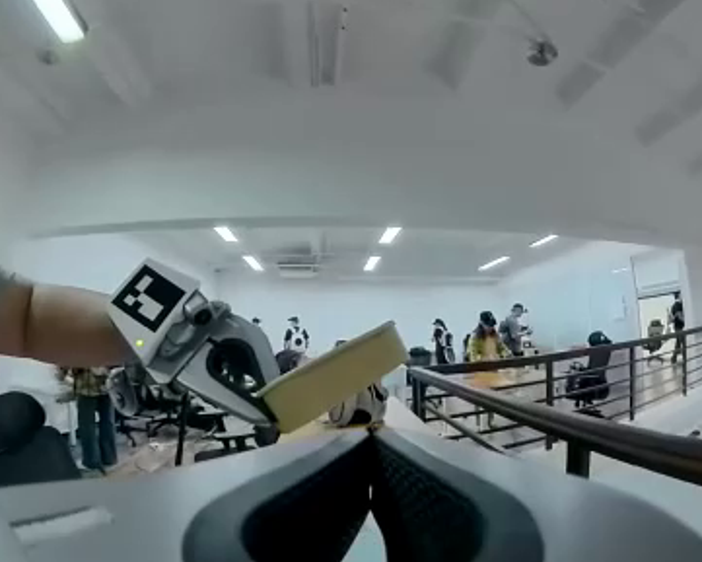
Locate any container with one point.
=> <337, 372>
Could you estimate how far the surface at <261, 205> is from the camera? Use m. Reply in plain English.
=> Its depth is about 2.32 meters.
